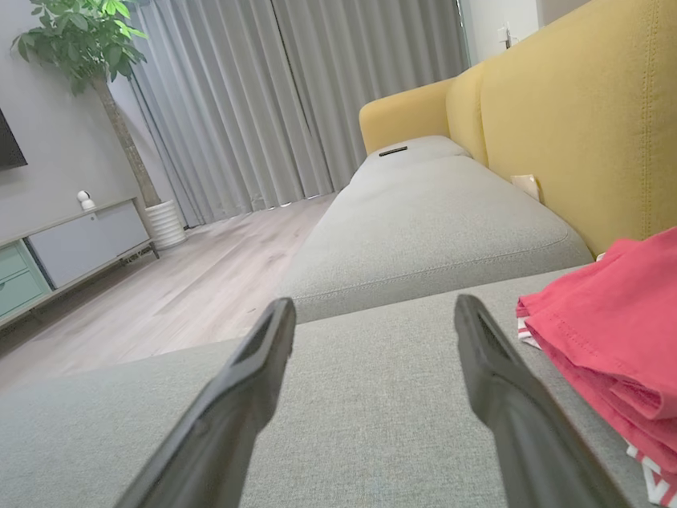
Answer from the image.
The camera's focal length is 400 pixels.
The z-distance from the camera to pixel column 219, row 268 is 2.4m.
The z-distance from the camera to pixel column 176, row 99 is 3.9m.
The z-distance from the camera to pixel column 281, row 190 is 4.0m.
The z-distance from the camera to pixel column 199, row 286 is 2.1m.
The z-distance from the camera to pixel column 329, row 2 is 3.4m.
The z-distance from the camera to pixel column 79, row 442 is 0.4m.
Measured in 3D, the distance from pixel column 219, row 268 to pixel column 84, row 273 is 0.9m.
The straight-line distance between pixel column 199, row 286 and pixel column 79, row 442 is 1.8m.
